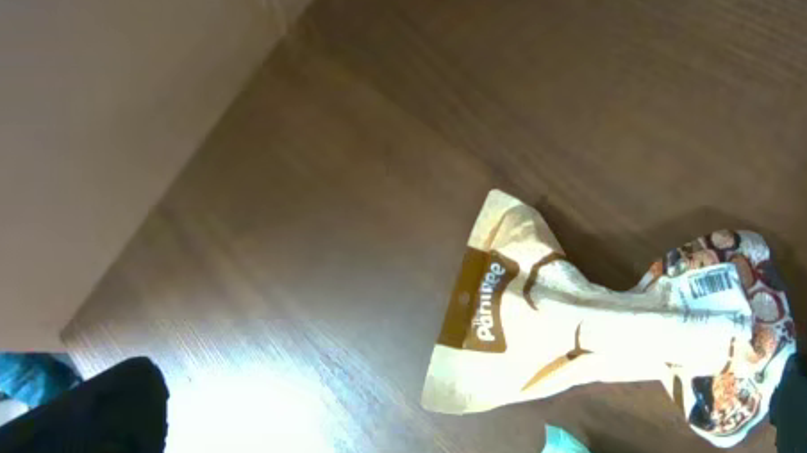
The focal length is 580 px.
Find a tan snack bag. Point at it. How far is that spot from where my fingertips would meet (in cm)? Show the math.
Where the fingertips would meet: pixel (485, 390), depth: about 9.5 cm
Tan snack bag: pixel (545, 334), depth: about 36.0 cm
Forward = object depth - fingertip depth = 36.0 - 9.5 = 26.5 cm
Right of the fingertips: about 3.4 cm
Down from the fingertips: about 5.9 cm
Total distance = sqrt(forward^2 + right^2 + down^2) = sqrt(26.5^2 + 3.4^2 + 5.9^2) = 27.4 cm
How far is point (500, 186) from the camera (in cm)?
44.4
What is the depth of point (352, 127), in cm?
51.3
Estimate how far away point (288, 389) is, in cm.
45.9
